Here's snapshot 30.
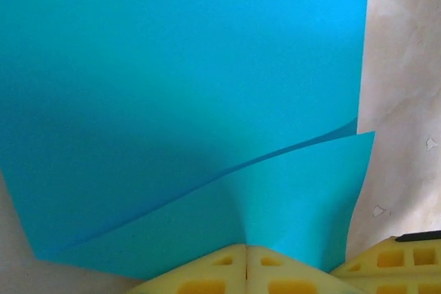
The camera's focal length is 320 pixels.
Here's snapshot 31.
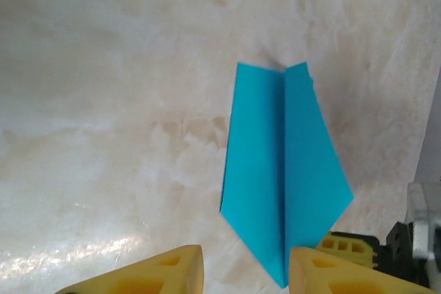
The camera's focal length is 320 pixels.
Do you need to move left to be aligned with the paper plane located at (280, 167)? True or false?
false
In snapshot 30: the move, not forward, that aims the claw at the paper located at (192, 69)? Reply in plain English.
In the wrist camera view, aligning the jaws with the paper located at (192, 69) takes a move of 0.5 in left and 2.2 in up.
